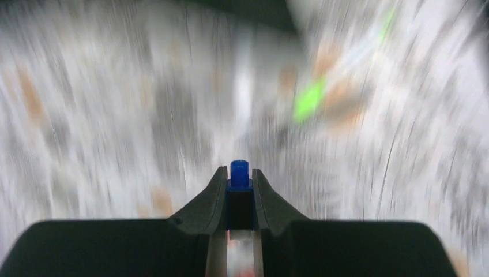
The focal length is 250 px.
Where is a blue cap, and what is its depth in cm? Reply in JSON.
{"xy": [239, 171], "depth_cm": 11.7}
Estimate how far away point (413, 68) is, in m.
0.207
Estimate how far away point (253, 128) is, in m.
0.260
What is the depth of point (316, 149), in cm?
24.3
